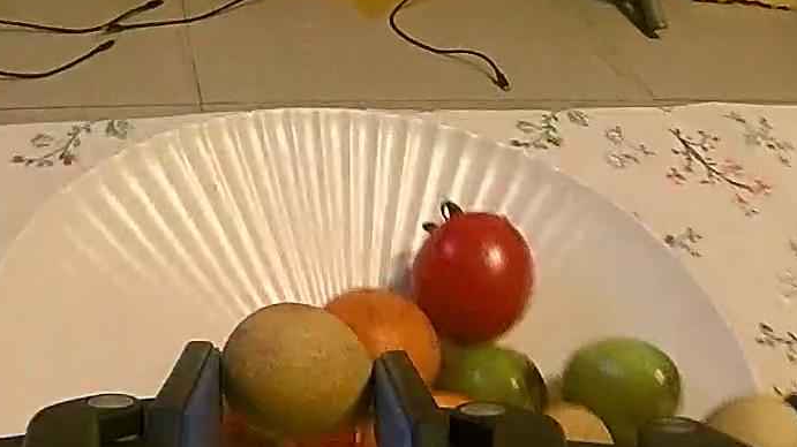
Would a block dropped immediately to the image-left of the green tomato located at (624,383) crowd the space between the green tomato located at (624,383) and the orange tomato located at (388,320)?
Yes
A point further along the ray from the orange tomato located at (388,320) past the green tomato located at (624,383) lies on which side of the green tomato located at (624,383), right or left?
Right
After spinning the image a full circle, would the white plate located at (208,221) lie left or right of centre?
Left
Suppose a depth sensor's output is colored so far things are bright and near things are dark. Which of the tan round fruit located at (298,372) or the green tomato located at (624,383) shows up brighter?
The green tomato
